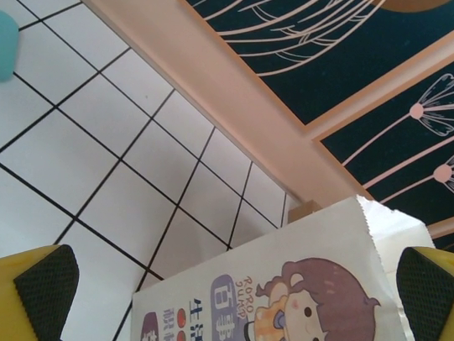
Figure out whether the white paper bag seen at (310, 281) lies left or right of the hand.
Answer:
right
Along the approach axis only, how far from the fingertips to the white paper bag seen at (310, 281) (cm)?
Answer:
8 cm
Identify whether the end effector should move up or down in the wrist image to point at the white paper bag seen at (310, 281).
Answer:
down
